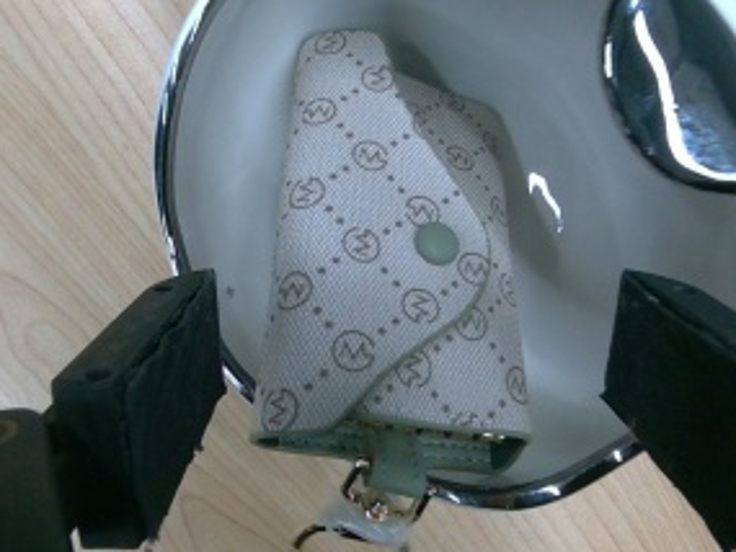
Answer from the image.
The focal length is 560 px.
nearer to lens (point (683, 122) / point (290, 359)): point (683, 122)
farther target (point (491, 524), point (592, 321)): point (491, 524)
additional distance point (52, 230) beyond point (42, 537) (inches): 5
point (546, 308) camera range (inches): 6
